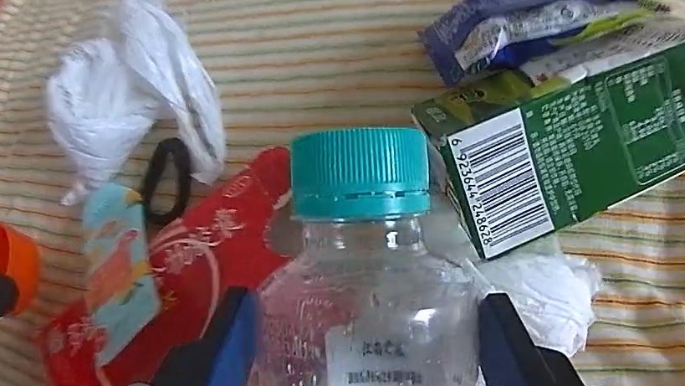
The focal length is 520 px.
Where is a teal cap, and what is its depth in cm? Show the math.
Location: (345, 172)
Edge pixels: (358, 128), (361, 220)
Size in pixels = √((361 - 358)² + (220 - 128)²) = 92 px
Physical size ≈ 1.8 cm
Depth = focal length · physical size / size in pixels = 520 · 1.8 / 92 = 10.2 cm
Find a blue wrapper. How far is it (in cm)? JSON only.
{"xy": [503, 28], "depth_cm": 19.1}
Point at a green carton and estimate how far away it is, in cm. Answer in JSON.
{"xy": [539, 146], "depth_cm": 14.7}
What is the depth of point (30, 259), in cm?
22.0
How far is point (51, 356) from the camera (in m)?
0.194
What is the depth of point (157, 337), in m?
0.184
